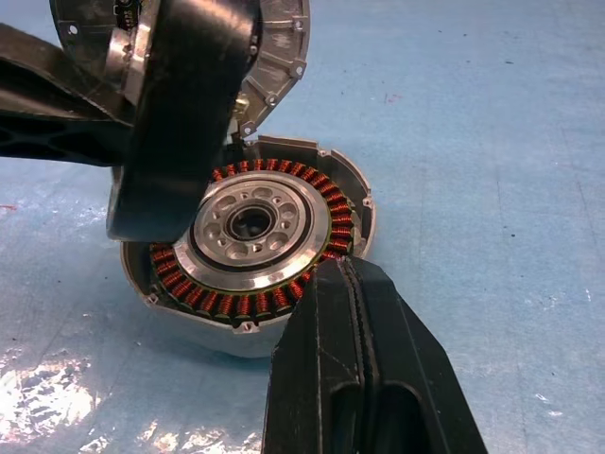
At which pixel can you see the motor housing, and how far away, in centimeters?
(247, 248), 14.0 centimeters

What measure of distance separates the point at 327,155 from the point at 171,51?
10.6cm

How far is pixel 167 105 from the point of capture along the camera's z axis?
66 mm

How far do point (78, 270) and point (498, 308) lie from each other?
0.194 meters

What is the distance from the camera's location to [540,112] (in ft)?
0.738

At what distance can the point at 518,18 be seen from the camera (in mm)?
305

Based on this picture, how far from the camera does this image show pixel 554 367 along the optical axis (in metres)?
0.139

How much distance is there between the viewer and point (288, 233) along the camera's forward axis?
142 millimetres

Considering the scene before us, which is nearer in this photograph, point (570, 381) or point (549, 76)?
point (570, 381)

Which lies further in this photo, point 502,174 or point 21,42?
point 502,174

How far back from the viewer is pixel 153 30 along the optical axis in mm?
63

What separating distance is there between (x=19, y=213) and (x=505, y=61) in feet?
1.086

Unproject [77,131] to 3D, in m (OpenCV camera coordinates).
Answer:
(-0.044, -0.019, 0.073)

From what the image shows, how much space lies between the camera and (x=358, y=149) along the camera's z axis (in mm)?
218

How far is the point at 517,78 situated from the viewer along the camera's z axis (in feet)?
0.821

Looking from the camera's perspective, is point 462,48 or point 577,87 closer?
point 577,87

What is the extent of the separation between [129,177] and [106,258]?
131 millimetres

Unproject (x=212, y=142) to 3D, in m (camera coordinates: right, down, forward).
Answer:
(-0.017, -0.016, 0.072)
